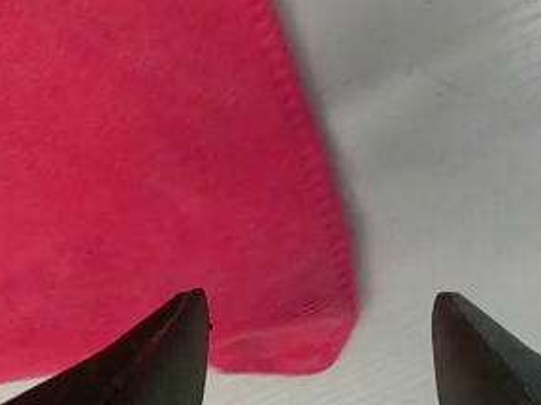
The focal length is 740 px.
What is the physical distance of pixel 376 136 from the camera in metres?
0.181

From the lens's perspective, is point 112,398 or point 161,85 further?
point 161,85

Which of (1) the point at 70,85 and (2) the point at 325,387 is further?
(2) the point at 325,387

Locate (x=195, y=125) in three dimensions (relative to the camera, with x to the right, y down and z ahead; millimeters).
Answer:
(-18, -19, 185)

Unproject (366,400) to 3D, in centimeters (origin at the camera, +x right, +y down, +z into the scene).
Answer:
(2.9, 6.1, 22.4)

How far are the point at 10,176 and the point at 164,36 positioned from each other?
0.060 metres

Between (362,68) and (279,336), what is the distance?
0.274ft

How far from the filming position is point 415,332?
0.683 ft

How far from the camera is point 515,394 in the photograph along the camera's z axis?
8.9 cm

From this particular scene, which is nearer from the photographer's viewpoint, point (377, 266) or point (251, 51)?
point (251, 51)

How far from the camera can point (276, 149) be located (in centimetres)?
18.5

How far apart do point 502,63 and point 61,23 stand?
103 mm

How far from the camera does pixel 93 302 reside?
0.220 meters

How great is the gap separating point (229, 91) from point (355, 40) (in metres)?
0.033

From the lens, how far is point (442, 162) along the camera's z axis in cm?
18.1

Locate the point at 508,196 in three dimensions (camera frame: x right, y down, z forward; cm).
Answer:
(6.0, -0.1, 18.3)

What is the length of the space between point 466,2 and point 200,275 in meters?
0.101

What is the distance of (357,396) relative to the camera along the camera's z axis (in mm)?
224

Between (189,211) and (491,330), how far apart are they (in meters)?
0.101

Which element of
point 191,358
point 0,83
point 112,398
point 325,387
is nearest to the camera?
point 112,398

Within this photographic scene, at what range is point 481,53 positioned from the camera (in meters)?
0.167

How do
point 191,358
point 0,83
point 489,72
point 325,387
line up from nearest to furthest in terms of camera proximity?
point 191,358
point 489,72
point 0,83
point 325,387

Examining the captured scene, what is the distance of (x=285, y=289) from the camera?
0.677ft
